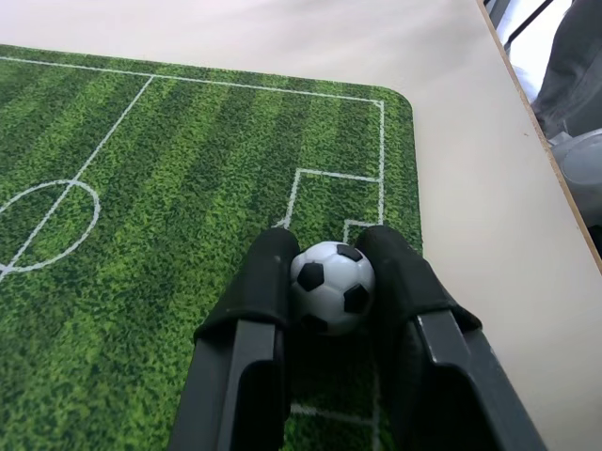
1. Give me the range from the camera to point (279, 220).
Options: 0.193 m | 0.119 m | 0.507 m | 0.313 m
0.119 m
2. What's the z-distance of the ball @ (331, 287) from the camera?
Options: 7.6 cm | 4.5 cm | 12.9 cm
7.6 cm
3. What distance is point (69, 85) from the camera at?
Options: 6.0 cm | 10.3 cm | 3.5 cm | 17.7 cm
17.7 cm
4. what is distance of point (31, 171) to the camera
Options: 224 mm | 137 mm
137 mm
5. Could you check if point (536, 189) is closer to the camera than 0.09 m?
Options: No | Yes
No
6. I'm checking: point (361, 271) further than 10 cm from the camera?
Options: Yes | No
No
